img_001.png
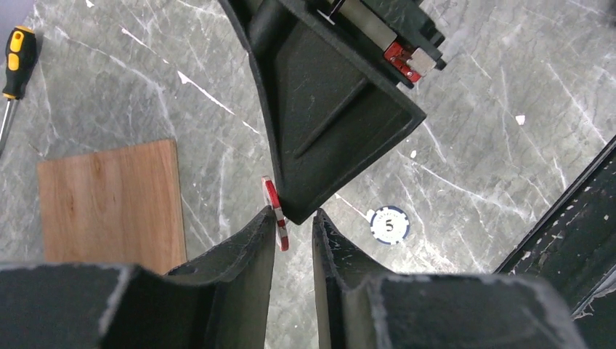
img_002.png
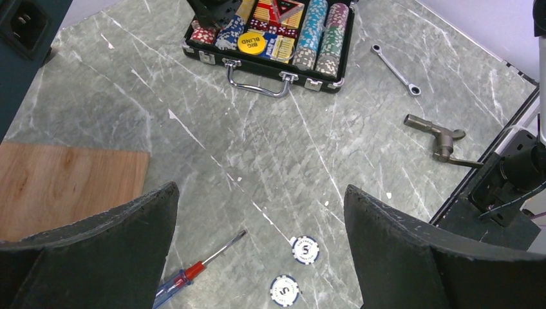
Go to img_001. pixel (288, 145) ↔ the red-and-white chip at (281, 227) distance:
1.7 inches
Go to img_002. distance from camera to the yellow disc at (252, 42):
19.7 inches
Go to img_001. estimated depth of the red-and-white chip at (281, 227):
6.0 inches
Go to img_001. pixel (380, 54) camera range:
5.4 inches
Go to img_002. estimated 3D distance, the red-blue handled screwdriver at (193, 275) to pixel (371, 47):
21.0 inches
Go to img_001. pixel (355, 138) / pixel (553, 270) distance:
11.7 inches
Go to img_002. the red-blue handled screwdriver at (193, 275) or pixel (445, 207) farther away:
pixel (445, 207)
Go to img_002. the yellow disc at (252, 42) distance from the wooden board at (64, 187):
14.9 inches
